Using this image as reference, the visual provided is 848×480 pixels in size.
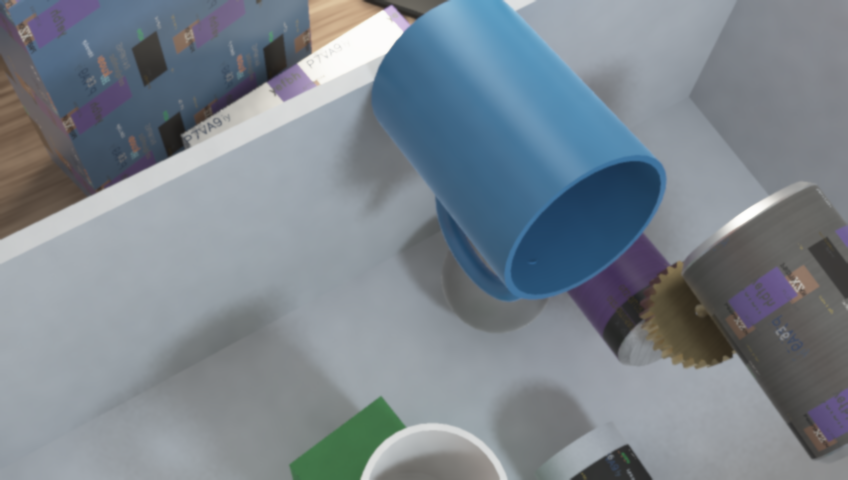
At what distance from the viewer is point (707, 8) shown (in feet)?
2.119

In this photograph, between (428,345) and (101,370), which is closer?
(101,370)

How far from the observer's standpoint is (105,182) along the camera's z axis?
667mm

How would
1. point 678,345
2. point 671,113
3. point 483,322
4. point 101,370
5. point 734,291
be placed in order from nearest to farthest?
point 734,291, point 678,345, point 101,370, point 483,322, point 671,113

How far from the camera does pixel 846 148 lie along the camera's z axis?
2.090 feet

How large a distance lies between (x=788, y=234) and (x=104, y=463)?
1.304ft

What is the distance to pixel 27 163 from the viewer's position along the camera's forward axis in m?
0.717

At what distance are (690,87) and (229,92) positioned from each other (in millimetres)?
306

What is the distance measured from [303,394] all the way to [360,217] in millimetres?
118

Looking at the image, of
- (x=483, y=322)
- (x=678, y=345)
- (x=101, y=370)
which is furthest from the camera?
(x=483, y=322)

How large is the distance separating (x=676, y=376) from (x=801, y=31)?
0.215 metres

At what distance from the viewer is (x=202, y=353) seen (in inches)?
25.83

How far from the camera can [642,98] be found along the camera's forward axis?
0.712 meters

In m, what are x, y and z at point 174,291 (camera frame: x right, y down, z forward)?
(-0.127, 0.026, 0.565)

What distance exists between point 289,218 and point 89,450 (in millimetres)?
195

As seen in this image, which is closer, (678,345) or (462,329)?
(678,345)

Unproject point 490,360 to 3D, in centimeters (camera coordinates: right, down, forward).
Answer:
(4.0, 7.3, 67.4)

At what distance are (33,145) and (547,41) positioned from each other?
0.357 m

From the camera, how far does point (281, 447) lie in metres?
0.645

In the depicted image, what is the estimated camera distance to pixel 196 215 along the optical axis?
1.675 feet

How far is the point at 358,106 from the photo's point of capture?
1.673 feet

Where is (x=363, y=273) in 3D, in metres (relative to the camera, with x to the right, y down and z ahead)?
(-0.038, 0.021, 0.693)

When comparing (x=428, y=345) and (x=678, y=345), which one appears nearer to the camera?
(x=678, y=345)
